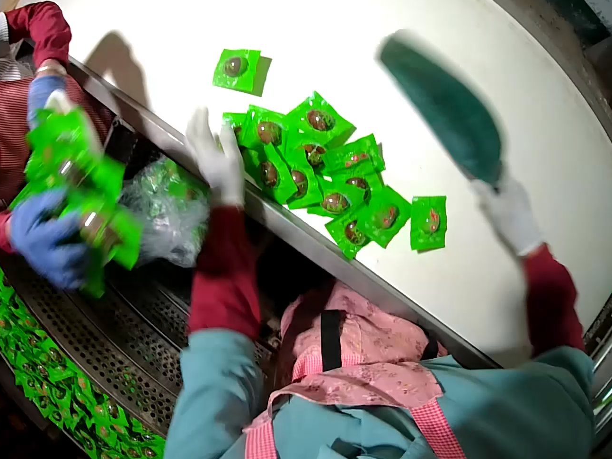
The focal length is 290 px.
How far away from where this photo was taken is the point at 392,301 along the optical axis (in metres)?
0.52

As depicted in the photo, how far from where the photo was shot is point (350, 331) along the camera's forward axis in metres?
0.46

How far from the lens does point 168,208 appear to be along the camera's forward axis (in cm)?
75.6

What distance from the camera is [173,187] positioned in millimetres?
715

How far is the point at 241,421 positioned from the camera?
0.881 feet

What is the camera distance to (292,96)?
489 millimetres

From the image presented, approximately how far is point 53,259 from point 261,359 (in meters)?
0.77

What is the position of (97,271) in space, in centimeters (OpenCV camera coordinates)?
(-26.0, 5.8, 29.3)

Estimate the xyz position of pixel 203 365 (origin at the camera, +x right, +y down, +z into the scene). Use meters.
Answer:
(-0.118, 0.164, 0.303)

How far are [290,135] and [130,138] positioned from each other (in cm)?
46.0

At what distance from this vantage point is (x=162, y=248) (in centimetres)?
69.1

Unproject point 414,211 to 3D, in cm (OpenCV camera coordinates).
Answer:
(18.7, -3.0, 47.6)

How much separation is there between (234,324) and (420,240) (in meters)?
0.34

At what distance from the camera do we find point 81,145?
205 mm

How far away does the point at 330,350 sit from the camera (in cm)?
42.2

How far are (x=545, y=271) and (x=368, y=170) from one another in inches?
13.29
